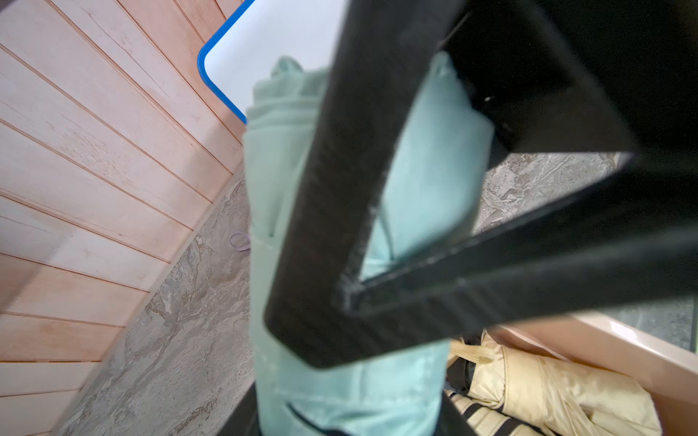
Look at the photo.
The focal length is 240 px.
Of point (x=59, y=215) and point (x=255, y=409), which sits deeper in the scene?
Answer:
Point (x=59, y=215)
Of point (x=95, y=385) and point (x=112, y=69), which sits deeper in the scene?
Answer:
Point (x=95, y=385)
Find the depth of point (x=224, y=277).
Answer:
17 inches
